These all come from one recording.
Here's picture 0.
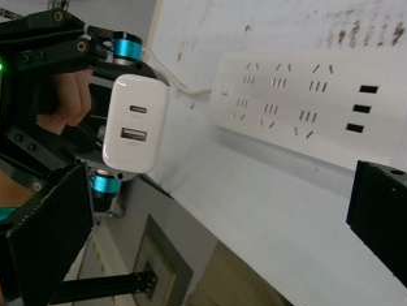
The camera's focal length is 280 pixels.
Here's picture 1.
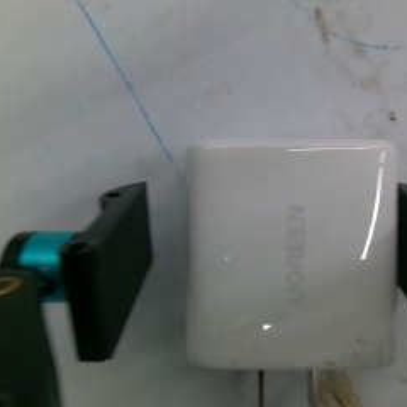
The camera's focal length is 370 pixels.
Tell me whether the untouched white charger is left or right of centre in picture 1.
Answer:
right
